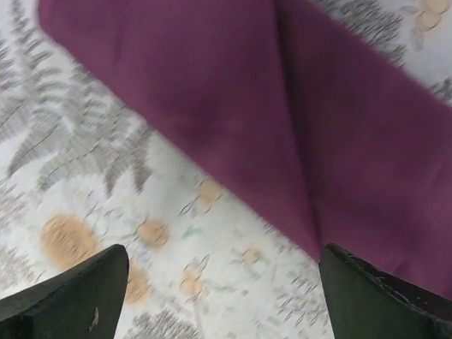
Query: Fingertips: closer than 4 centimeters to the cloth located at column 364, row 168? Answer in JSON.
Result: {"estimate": false}
